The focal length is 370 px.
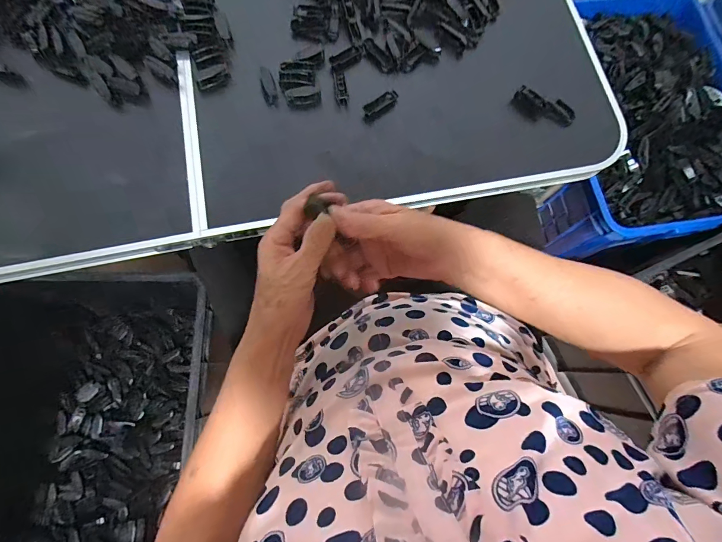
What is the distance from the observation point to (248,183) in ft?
1.618

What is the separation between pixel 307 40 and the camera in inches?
21.31

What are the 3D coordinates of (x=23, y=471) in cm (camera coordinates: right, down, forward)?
(-67.8, 40.2, 74.2)

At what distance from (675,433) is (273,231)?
13.05 inches

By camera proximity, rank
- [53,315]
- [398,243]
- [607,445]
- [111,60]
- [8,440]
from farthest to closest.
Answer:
[53,315] → [8,440] → [111,60] → [398,243] → [607,445]

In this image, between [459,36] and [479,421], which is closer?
[479,421]

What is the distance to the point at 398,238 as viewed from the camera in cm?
31.4

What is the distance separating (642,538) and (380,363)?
0.178 meters

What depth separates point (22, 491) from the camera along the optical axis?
0.735 m

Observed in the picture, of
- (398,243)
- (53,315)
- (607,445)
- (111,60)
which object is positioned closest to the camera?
(607,445)

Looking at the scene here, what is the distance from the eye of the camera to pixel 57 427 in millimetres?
808

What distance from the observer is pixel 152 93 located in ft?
1.660

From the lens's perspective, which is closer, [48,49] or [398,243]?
[398,243]

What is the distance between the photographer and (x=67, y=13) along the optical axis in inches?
20.12

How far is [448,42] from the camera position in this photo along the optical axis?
0.547 m

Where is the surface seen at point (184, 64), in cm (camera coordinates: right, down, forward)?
(-24.8, -28.9, 51.9)

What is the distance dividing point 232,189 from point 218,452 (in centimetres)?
31.9

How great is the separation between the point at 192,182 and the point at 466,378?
0.406 metres

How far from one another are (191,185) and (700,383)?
0.539 m

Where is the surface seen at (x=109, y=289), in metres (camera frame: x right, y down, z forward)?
(-0.592, 0.043, 0.871)

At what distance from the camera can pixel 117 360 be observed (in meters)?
0.870

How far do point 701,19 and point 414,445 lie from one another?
1148 millimetres
